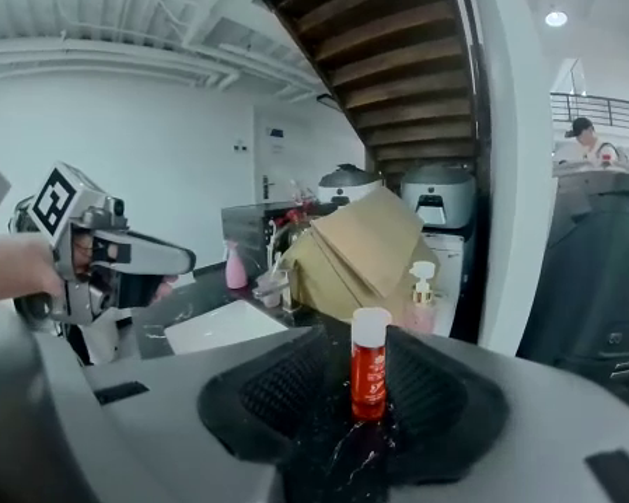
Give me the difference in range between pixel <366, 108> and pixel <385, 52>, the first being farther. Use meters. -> Around 0.64 m
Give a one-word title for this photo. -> Workspace
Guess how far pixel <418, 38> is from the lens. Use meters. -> Around 0.96 m
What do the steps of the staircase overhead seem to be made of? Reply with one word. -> Wood
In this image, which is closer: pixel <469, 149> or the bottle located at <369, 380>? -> The bottle located at <369, 380>
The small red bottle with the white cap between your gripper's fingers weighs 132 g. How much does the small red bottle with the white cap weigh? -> The small red bottle weighs 132 g.
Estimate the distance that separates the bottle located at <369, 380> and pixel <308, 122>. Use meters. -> Around 3.78 m
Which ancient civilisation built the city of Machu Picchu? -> Machu Picchu was built by the Inca.
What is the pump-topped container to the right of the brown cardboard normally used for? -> Dispensing liquid, such as soap
